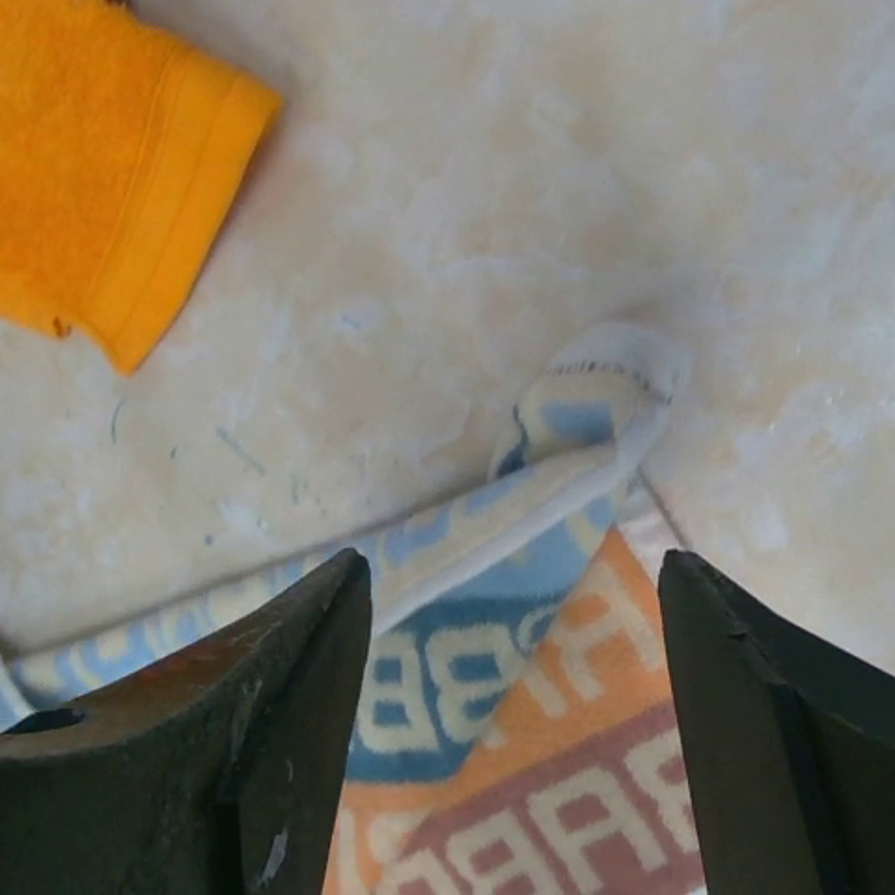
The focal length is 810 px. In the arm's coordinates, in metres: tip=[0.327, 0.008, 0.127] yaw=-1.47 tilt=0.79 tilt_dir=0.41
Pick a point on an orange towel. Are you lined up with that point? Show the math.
Orange towel: at (4, 138)
Where the gripper would land if it went straight down: (629, 474)
Gap right in the picture ~ -0.203 m
Gap up in the picture ~ 0.108 m
Picture right, in the arm's axes = (cos(yaw), sin(yaw)) = (cos(-1.47), sin(-1.47)) = (0.101, -0.995)
Picture up, in the arm's axes = (-sin(yaw), cos(yaw)) = (0.995, 0.101)
Move = gap right * picture right + gap up * picture up = -0.203 * (0.101, -0.995) + 0.108 * (0.995, 0.101) = (0.087, 0.213) m
New position = tip + move = (0.327, 0.008) + (0.087, 0.213) = (0.414, 0.221) m
Length of the move = sqrt(0.087**2 + 0.213**2) = 0.230 m
Lined up (within 0.02 m)? 0.230 >= 0.02, so no
